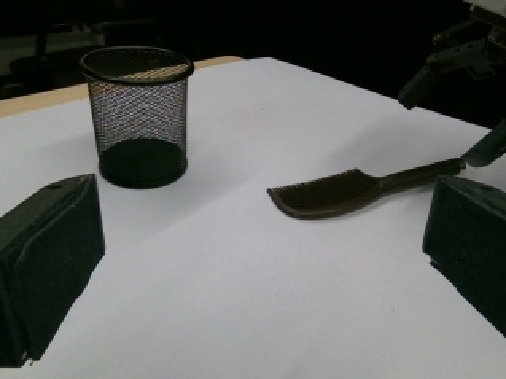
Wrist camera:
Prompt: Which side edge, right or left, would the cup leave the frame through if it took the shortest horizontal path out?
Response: Left

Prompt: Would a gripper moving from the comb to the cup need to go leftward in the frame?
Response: Yes

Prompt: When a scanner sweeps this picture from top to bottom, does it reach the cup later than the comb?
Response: No

